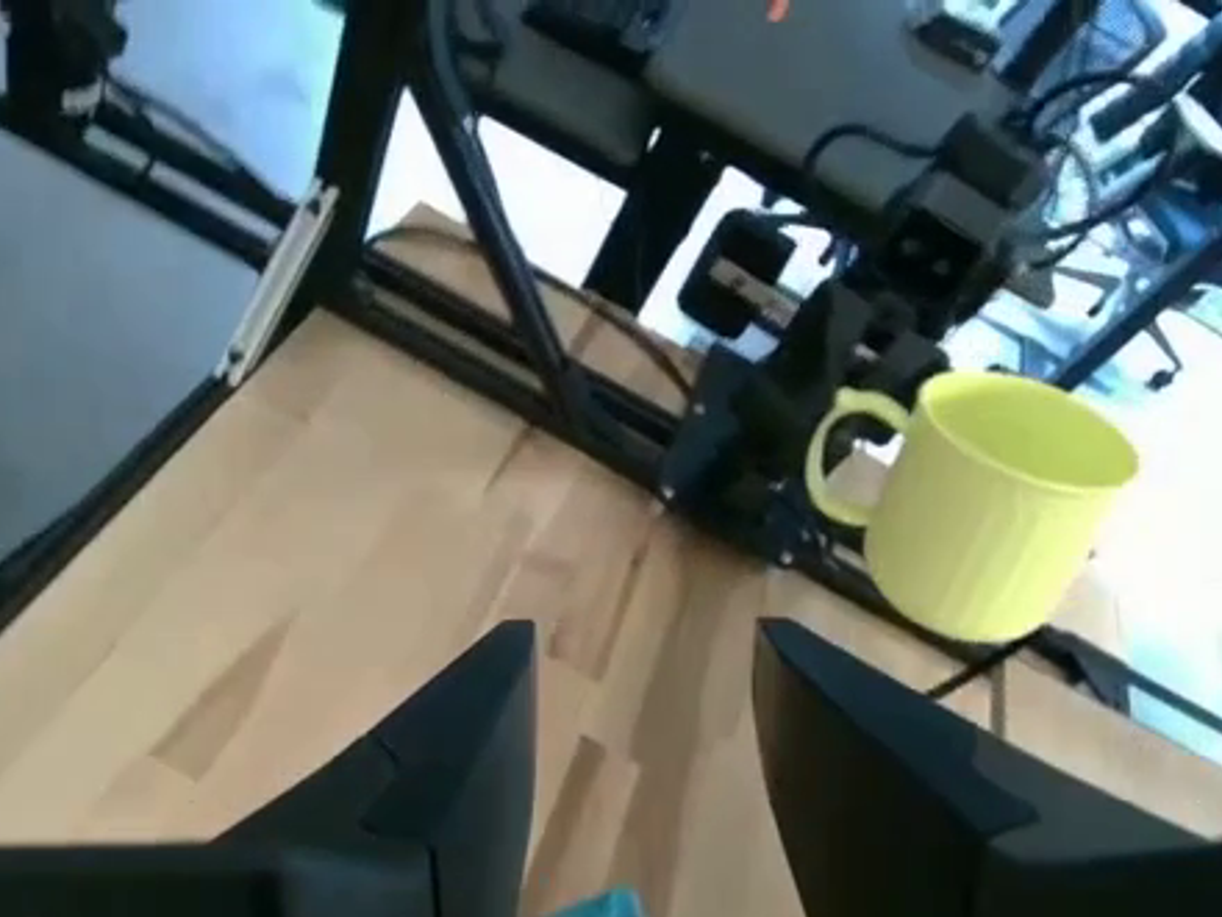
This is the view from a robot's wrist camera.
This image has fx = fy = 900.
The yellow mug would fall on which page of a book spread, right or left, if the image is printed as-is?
right

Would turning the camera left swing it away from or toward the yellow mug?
away from

